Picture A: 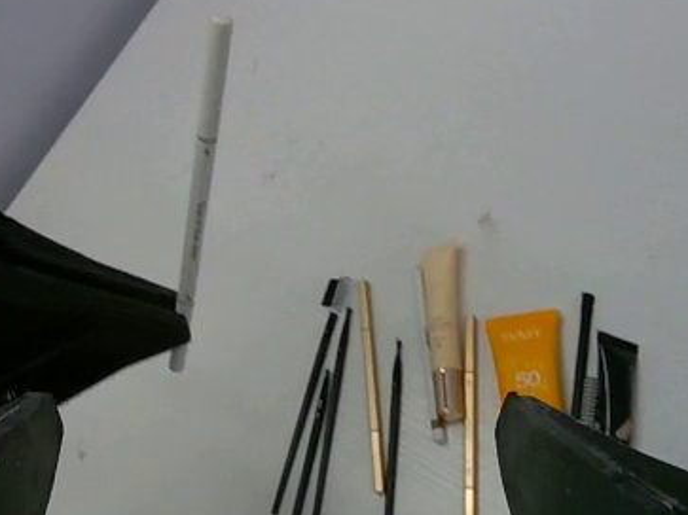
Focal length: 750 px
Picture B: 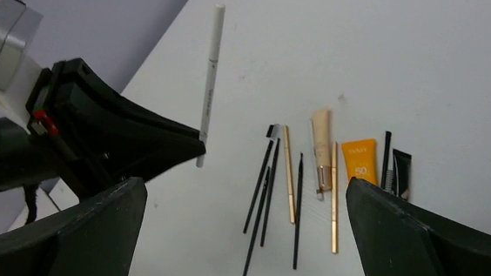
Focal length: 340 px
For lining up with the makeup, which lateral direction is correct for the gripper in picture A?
Right
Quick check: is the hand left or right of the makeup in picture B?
Left
